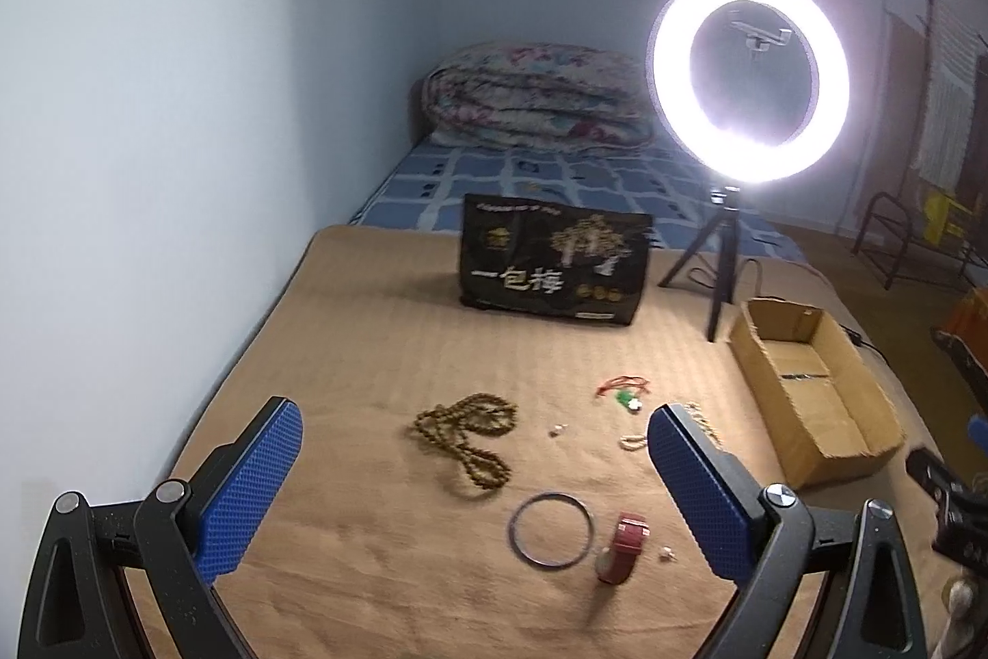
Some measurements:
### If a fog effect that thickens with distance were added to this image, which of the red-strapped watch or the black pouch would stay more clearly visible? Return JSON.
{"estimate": "the red-strapped watch"}

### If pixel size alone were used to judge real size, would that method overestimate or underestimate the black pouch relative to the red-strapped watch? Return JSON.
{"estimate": "underestimate"}

